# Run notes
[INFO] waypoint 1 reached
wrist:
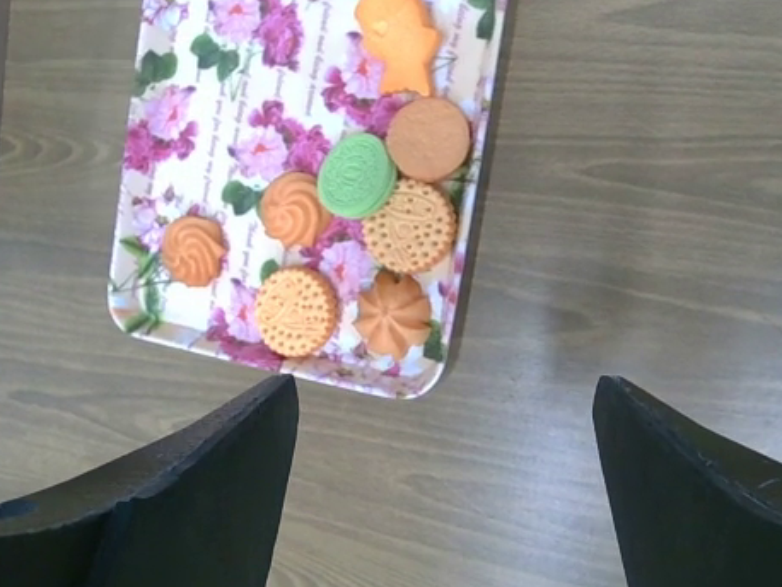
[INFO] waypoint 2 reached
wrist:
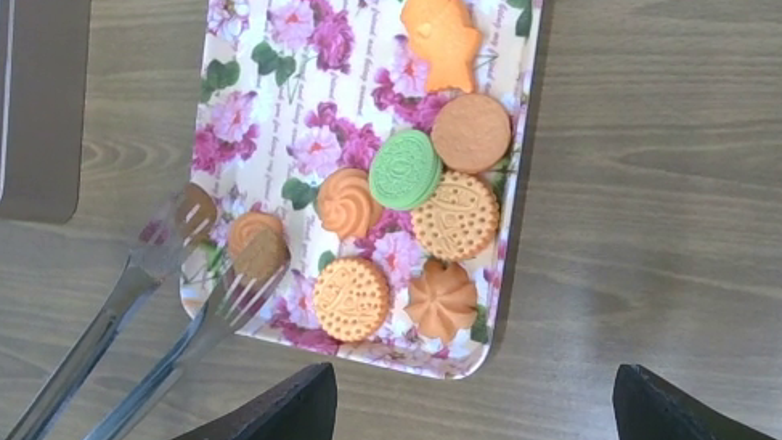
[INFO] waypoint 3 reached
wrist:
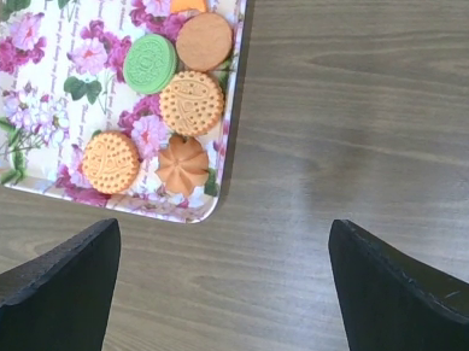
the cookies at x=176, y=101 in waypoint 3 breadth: 4.7 cm
